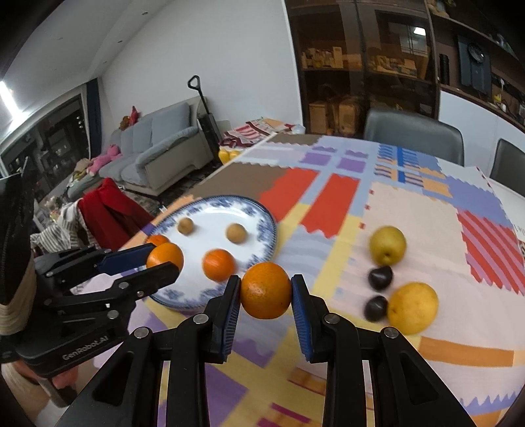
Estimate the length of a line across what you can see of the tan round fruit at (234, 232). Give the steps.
Real size ≈ 2.9 cm
Endpoints: (226, 228), (246, 238)
Size in the image = sqrt((246 - 226)^2 + (238 - 228)^2) = 22 px
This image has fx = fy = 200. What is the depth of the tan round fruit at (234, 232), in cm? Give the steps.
Distance = focal length * real size / size in the image = 200 * 2.9 / 22 = 26.4 cm
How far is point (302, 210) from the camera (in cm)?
31.2
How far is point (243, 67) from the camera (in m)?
1.33
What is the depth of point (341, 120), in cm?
110.5
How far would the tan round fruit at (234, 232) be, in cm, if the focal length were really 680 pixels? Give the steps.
Distance = focal length * real size / size in the image = 680 * 2.9 / 22 = 89.6 cm
